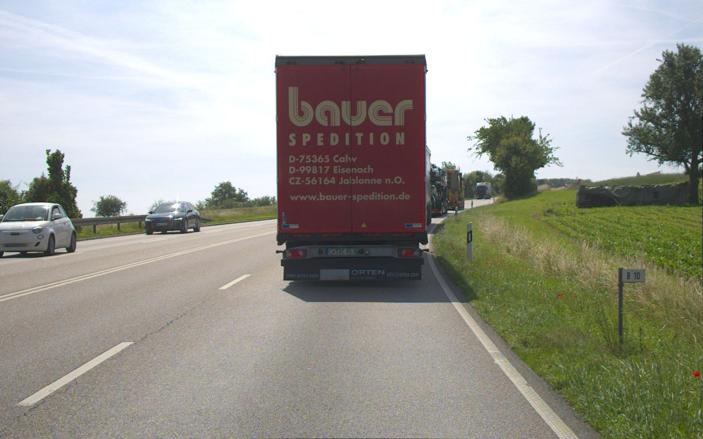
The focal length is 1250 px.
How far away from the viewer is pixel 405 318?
15.9 meters

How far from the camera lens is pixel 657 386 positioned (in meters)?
9.26

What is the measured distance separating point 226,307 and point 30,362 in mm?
6042

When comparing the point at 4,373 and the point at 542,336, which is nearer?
the point at 4,373

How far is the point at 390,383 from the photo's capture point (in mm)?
10445

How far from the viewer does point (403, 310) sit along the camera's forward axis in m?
17.2

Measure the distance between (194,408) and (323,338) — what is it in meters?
4.56

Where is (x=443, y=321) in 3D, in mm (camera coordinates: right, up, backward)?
(1177, -1320, -15620)

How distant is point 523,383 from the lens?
10.4 metres

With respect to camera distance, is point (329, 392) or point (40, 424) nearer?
point (40, 424)

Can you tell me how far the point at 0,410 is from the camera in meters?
8.99

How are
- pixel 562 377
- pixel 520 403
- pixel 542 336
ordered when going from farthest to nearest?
pixel 542 336 → pixel 562 377 → pixel 520 403

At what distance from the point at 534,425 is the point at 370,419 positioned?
3.68 feet

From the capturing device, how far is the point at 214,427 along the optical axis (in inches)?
328

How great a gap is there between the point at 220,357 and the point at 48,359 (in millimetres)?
1627

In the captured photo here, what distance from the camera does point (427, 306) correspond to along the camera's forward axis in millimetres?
17909

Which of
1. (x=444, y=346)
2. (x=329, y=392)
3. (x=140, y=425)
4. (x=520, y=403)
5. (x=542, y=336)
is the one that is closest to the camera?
(x=140, y=425)

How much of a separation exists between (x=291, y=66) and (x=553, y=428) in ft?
43.2

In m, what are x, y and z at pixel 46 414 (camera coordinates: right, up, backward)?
(-2.14, -1.40, -8.88)

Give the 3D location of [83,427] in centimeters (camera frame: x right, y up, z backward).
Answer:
(-179, -142, -844)

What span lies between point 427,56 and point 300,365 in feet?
33.7

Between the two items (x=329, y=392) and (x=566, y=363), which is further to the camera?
(x=566, y=363)

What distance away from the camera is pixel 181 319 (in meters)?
15.8
